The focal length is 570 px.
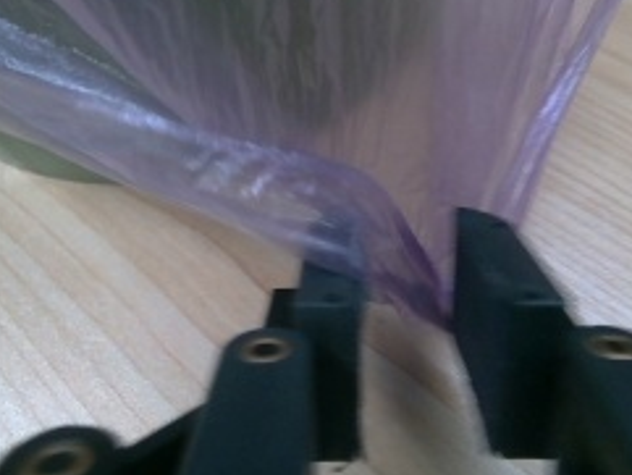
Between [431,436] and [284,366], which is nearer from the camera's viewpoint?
[284,366]

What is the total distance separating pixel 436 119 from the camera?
0.420 feet

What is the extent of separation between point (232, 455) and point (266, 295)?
7.6cm

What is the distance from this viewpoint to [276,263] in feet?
0.412

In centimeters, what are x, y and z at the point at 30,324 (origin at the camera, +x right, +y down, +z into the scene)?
(-6.3, 1.9, 13.2)

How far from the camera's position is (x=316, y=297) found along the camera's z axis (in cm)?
7.6

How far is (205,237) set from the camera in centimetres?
13.8

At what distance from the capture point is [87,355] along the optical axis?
0.419 ft

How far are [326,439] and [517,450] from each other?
2.5cm

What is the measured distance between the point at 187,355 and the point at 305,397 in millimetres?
71

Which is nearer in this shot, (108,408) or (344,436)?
(344,436)

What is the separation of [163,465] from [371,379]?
6.4 centimetres

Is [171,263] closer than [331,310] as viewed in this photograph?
No

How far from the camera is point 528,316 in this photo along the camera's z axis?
6.9cm

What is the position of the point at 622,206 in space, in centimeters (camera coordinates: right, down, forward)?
(7.5, -0.8, 13.4)

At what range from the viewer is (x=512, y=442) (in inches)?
2.90

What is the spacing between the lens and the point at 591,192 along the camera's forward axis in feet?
0.446

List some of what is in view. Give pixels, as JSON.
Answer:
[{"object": "bin", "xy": [302, 43]}, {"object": "bag", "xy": [378, 229]}]
